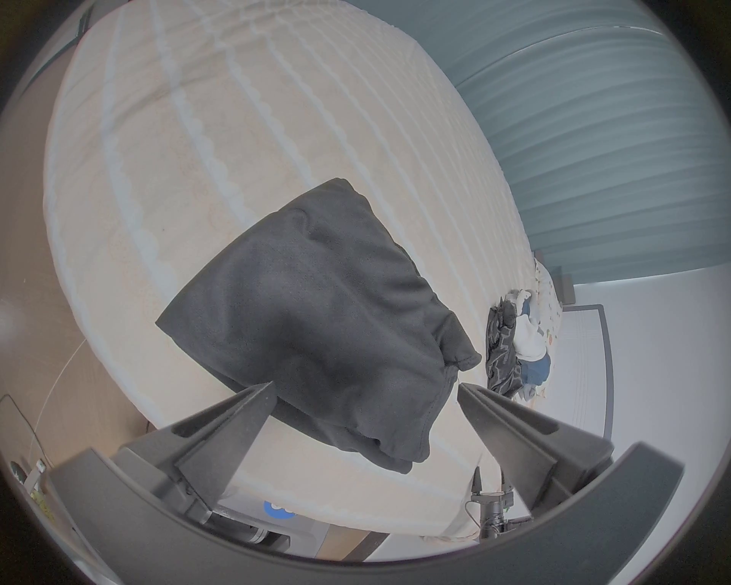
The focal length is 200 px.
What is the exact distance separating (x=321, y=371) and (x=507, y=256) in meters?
0.70

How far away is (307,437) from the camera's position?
0.15 meters

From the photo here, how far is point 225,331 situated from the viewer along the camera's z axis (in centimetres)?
11.3

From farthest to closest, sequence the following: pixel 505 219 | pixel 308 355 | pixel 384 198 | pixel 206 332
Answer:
pixel 505 219, pixel 384 198, pixel 308 355, pixel 206 332

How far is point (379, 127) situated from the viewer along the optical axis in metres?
0.25

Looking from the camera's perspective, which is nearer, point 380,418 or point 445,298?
point 380,418

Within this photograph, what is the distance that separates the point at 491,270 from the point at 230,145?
551mm

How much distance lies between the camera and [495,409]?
0.06m

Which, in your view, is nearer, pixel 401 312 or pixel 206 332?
pixel 206 332

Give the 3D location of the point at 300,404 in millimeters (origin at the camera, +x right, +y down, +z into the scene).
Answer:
(-51, 88, 140)

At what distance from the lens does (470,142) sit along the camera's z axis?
0.55 metres

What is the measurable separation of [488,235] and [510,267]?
0.689 ft

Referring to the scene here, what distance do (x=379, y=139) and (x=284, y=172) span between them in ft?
0.57

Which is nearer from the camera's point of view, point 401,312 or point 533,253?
point 401,312

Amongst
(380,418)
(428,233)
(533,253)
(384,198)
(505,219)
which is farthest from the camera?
(533,253)

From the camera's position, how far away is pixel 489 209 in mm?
516

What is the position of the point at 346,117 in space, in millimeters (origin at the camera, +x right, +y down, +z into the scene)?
(-25, -242, 216)

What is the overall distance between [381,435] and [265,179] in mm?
273

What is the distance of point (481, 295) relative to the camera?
39.2cm

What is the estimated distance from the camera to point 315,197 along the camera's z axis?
155 millimetres

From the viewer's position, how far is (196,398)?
105 mm

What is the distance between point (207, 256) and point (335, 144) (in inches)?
7.49

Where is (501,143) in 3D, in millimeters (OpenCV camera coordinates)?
(922, -1006, 954)
